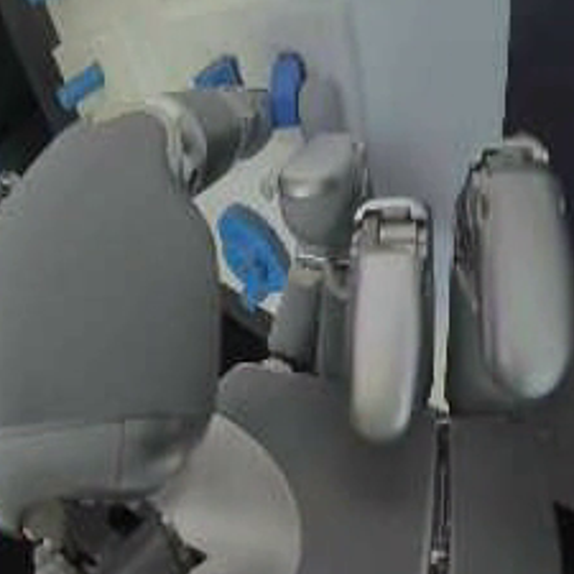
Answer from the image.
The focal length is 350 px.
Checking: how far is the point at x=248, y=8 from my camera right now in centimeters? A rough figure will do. 12cm
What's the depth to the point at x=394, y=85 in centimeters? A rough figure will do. 11cm
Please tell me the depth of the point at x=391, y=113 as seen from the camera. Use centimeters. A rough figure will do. 12cm
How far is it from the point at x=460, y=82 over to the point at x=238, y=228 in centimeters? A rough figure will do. 16cm
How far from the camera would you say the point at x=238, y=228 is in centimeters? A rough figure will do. 22cm
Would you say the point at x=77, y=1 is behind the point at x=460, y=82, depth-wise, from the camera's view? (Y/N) Y
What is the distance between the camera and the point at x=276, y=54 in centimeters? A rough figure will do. 12cm
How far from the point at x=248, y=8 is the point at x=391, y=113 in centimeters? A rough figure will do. 7cm
